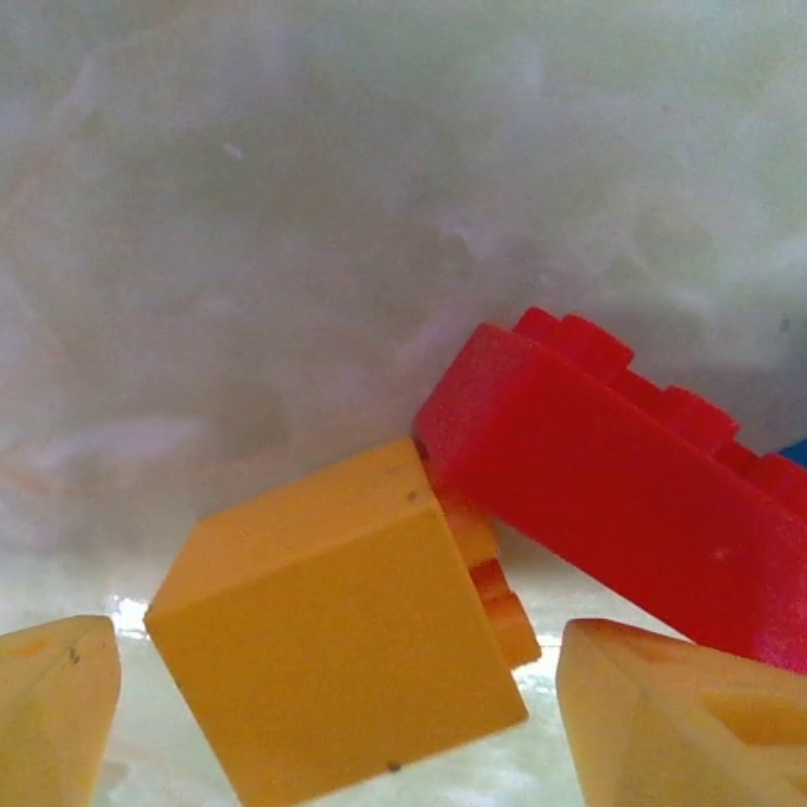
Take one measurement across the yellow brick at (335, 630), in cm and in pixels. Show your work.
Actual span ≈ 3.7 cm
Edges: (184, 694), (468, 575)
Apparent span = √((468 - 184)² + (694 - 575)²) = 308 px
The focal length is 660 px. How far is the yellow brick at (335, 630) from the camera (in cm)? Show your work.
Distance from the camera = focal length · actual span / apparent span = 660 · 3.7 / 308 = 7.9 cm
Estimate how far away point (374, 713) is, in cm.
8.1
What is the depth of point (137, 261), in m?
0.101
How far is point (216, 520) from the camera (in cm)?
10.6
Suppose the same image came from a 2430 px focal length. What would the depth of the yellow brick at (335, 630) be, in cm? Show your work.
Distance from the camera = focal length · actual span / apparent span = 2430 · 3.7 / 308 = 29.2 cm
